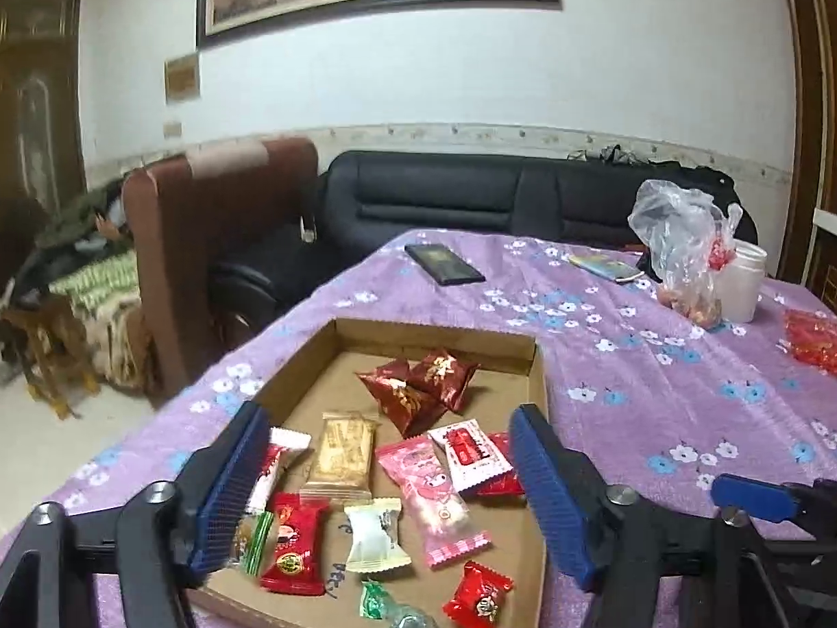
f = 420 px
Input: The dark red packet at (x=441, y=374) doesn't move, so does the red foil bag at (x=482, y=591) have to travel farther from the camera or closer to the camera to get to it?
Output: Farther.
Input: If the gripper fingers can only open to 0.08m, is the dark red packet narrow enough to fit between them? Yes or no?
Output: Yes.
